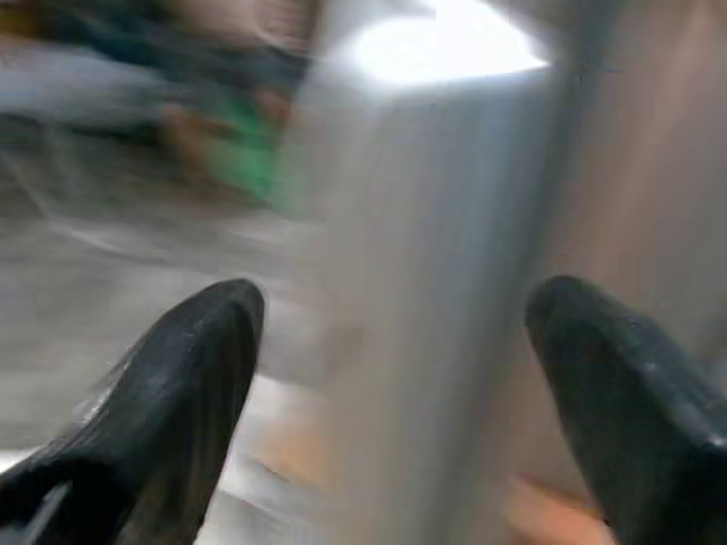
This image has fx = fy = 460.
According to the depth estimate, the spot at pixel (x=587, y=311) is 8 cm from the camera.
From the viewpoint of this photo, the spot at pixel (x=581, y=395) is 8 cm away.
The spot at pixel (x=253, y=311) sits 9 cm from the camera.
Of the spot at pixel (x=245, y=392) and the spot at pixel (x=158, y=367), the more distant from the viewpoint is the spot at pixel (x=245, y=392).
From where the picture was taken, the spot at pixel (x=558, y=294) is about 9 cm away.
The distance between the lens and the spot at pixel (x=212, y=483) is 7 cm.
